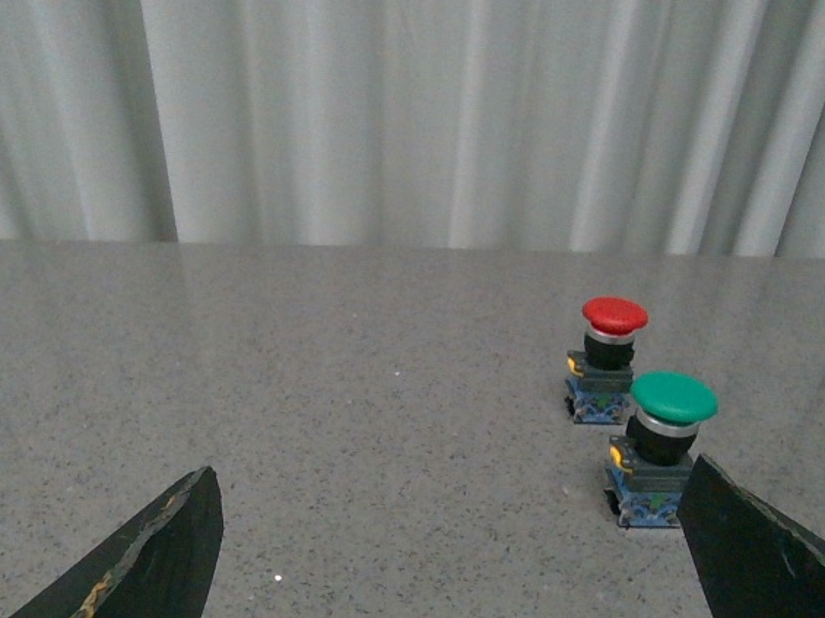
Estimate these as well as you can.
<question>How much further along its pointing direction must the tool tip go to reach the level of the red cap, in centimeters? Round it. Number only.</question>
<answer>23</answer>
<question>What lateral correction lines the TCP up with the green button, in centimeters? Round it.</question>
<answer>12 right</answer>
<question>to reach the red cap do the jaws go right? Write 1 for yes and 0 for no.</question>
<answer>1</answer>
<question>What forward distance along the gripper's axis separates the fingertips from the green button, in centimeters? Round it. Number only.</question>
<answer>14</answer>
